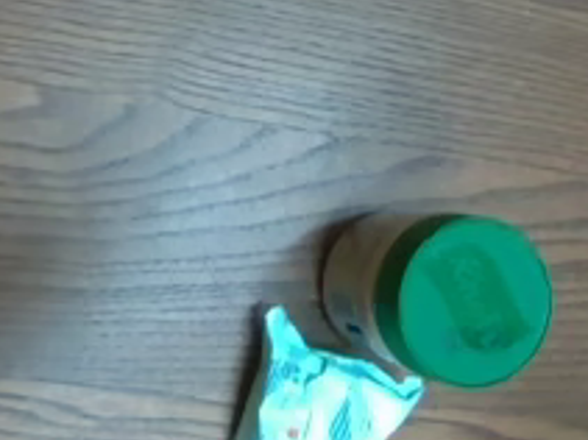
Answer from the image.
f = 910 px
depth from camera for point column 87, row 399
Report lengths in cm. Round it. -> 38 cm
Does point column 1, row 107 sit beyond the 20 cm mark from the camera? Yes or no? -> Yes
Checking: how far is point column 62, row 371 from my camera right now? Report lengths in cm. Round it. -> 38 cm
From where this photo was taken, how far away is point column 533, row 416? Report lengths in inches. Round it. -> 18 in
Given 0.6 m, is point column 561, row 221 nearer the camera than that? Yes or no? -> Yes
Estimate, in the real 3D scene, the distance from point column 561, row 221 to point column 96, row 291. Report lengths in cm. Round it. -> 23 cm
